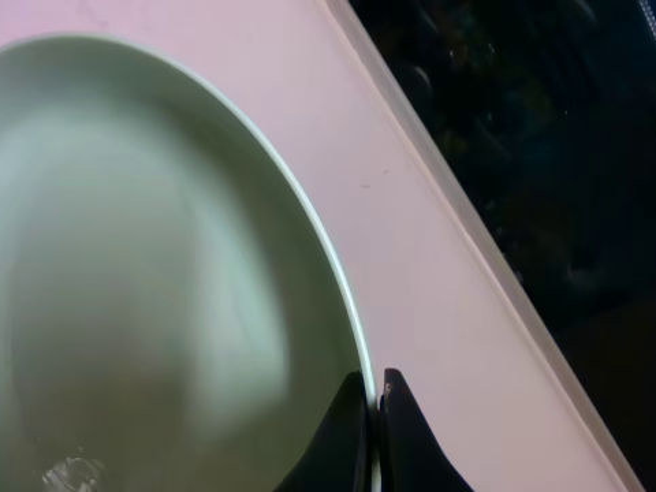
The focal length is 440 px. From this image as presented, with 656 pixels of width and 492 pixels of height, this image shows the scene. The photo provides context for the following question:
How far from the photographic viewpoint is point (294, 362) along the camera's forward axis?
11.4 cm

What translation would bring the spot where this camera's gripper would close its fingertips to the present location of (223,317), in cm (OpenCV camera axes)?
(-3.5, -1.6, 2.5)

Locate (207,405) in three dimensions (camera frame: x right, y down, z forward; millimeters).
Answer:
(-33, 44, 127)

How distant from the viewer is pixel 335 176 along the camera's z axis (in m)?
0.50

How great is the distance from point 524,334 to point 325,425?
519 mm

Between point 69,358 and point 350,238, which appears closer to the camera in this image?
point 69,358

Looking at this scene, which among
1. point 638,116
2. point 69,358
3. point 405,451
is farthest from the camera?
point 638,116

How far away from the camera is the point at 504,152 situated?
0.48 m

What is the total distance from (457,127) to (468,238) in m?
0.12

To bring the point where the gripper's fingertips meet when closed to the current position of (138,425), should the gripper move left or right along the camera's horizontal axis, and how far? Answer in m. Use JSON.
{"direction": "left", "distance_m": 0.064}

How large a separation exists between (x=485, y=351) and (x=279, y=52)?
42.5 centimetres

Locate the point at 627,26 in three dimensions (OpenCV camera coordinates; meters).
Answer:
(0.296, -0.216, 0.408)

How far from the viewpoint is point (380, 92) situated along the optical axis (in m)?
0.46

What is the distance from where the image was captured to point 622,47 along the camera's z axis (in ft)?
1.36

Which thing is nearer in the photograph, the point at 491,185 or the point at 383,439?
the point at 383,439

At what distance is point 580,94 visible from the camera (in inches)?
17.30

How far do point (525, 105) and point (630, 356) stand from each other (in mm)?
345

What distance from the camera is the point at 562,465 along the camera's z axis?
583mm

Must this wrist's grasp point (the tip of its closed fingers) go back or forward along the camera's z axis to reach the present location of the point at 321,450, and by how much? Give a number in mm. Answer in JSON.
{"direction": "back", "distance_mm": 32}

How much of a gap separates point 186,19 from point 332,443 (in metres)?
0.52

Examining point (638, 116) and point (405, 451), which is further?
point (638, 116)

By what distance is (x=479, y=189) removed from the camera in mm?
497

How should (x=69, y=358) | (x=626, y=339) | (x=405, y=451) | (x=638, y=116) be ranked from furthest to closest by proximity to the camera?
(x=626, y=339), (x=638, y=116), (x=69, y=358), (x=405, y=451)

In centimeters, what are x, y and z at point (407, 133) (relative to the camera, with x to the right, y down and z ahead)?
(8.7, -12.1, 47.1)

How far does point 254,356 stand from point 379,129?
1.292 ft

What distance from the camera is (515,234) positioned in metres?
0.51

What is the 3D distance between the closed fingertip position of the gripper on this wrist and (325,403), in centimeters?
1.9
